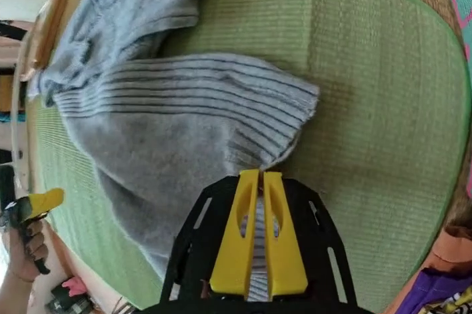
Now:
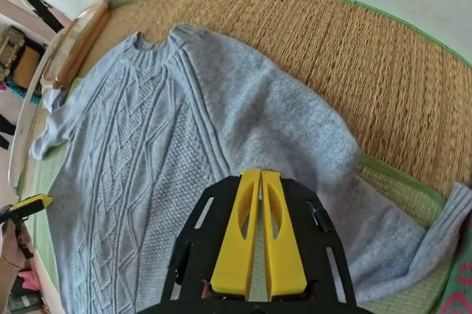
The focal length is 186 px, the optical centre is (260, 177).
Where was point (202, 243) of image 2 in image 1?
on the gripper
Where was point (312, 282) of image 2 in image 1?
on the gripper
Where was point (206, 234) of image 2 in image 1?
on the gripper
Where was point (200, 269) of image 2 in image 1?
on the gripper
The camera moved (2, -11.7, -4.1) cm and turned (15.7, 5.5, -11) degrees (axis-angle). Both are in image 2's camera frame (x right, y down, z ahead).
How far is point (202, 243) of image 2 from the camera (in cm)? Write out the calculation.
In image 1: it moves with the camera, so can't triangulate
Depth ~ 7.2 cm
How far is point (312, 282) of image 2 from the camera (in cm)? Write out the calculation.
In image 1: it moves with the camera, so can't triangulate
Depth ~ 6.1 cm
